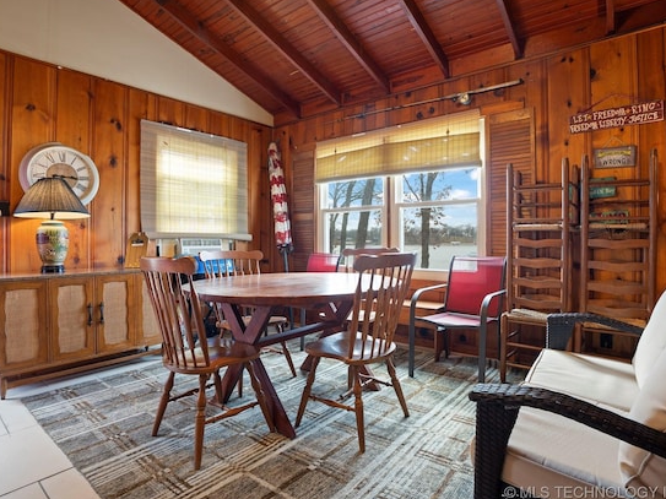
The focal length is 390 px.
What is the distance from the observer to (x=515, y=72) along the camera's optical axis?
320 cm

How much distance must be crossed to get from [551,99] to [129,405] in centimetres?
374

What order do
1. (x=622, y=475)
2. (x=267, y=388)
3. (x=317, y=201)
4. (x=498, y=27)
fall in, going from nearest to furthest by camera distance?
(x=622, y=475) < (x=267, y=388) < (x=498, y=27) < (x=317, y=201)

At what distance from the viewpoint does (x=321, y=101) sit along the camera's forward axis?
14.5 feet

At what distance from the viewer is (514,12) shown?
2933mm

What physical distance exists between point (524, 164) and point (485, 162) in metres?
0.32

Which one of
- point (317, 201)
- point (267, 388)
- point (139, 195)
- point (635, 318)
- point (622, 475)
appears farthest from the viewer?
point (317, 201)

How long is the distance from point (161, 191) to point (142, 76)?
1.10 metres

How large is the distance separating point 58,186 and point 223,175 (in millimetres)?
1768

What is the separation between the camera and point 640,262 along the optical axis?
8.58 feet

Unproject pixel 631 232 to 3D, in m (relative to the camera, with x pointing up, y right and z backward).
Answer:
(0.12, 2.12, -2.76)

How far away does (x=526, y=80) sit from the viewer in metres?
3.15

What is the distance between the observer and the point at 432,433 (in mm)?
2064

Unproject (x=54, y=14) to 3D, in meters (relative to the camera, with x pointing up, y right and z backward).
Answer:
(1.92, -2.26, -3.16)

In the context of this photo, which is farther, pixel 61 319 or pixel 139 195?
pixel 139 195

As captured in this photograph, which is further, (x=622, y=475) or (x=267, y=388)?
(x=267, y=388)

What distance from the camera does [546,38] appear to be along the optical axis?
3039 mm

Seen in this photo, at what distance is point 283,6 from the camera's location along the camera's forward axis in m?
3.30

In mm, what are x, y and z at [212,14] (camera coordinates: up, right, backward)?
(2170, -1108, -3572)

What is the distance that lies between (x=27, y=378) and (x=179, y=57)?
10.5 feet

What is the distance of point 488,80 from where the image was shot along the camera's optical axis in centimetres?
333

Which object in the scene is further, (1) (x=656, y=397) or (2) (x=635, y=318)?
(2) (x=635, y=318)

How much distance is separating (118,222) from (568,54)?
13.2 ft
